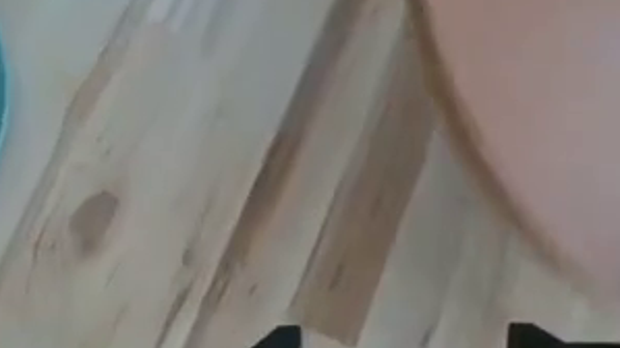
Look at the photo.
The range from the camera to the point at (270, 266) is 36.1 cm.
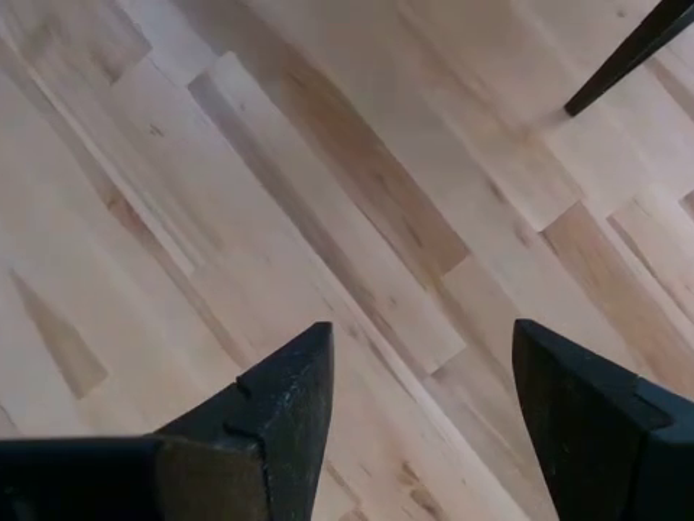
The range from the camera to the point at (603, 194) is 31.9 cm.
